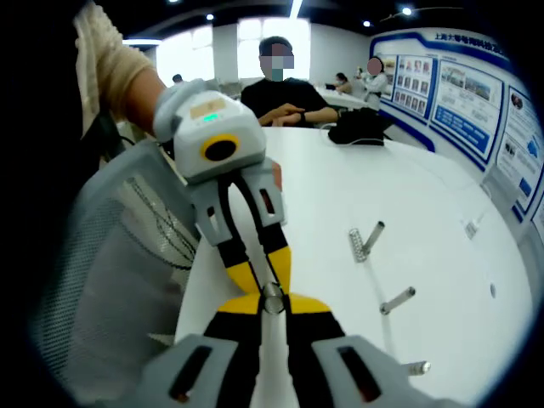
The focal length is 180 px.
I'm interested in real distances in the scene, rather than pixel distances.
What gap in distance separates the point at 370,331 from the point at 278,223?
0.168 metres

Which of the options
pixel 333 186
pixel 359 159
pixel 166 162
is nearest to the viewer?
pixel 166 162

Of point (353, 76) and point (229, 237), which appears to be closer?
point (229, 237)

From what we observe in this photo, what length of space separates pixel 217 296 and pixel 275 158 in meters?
0.341

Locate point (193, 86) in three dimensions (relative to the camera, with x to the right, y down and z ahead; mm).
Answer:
(-63, -96, 103)

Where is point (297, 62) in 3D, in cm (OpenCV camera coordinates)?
(55.5, -353.1, 316.8)

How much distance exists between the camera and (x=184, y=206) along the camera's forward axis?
0.251 meters

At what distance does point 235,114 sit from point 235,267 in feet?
0.387

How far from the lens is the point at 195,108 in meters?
0.100

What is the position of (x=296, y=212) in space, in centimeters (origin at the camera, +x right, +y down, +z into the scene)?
(3.5, 0.4, 29.1)

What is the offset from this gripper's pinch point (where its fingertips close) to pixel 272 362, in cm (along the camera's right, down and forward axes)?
(-0.6, 9.3, 0.7)

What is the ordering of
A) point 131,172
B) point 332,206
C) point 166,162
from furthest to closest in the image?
point 332,206, point 166,162, point 131,172

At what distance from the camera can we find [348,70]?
3.144 metres

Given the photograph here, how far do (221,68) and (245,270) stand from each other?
4.860 metres

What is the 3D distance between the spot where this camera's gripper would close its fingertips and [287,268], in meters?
0.027

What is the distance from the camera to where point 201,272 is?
21.0cm

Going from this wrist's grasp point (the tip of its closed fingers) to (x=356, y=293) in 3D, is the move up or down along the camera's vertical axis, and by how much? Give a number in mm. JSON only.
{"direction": "down", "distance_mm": 42}

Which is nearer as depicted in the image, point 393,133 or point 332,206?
point 332,206

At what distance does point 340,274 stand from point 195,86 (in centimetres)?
25.4

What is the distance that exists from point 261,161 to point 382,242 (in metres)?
0.223

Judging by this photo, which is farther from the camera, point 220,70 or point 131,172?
point 220,70

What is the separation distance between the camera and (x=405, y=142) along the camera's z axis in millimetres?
2409

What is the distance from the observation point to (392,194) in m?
0.336

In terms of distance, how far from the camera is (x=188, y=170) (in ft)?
0.410

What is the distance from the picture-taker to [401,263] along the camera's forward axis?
21.3 cm

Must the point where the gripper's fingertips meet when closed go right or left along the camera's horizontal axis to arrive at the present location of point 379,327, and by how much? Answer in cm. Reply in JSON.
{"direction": "right", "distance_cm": 12.0}

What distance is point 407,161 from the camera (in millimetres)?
473
